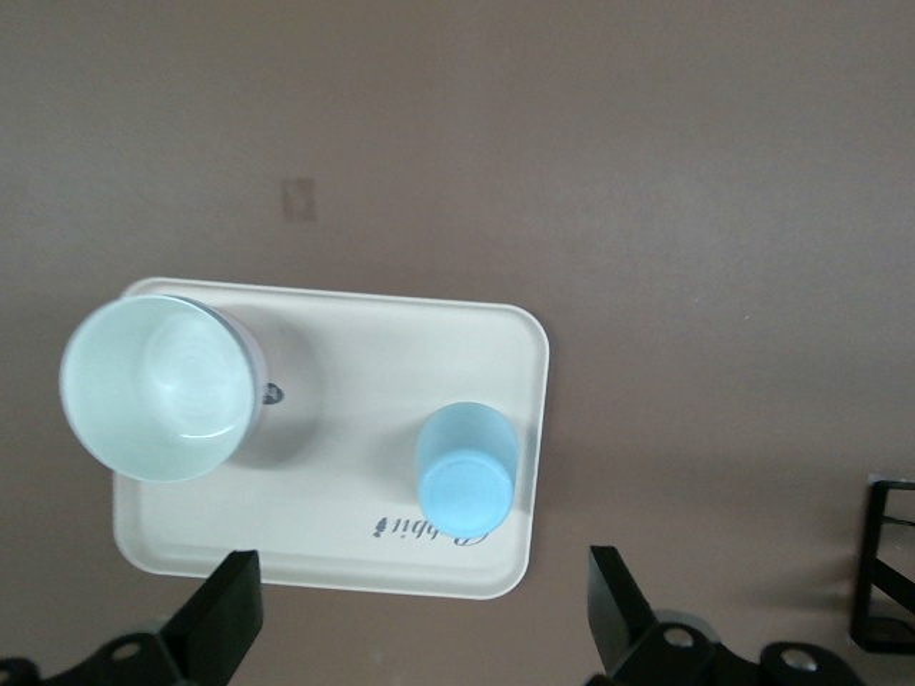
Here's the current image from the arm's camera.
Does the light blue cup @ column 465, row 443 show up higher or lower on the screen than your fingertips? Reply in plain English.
In the picture, the light blue cup @ column 465, row 443 appears higher than the fingertips.
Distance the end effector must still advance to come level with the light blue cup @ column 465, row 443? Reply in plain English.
The approach depth from the fingertips to the light blue cup @ column 465, row 443 is about 0.170 metres.
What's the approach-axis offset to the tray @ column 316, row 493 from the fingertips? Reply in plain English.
Only counting the approach direction, the tray @ column 316, row 493 is forward of the fingertip plane by 0.241 metres.
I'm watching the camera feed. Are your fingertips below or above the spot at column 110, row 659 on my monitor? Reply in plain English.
In the frame, the fingertips are above the spot at column 110, row 659.
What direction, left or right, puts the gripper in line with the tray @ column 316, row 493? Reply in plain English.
The lateral correction needed for the tray @ column 316, row 493 is to the left.
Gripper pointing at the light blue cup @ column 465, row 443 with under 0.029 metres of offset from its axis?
yes
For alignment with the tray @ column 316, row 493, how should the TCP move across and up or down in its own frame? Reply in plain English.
To center the tray @ column 316, row 493 on the tool axis, the gripper moves 0.098 metres left and 0.066 metres down.
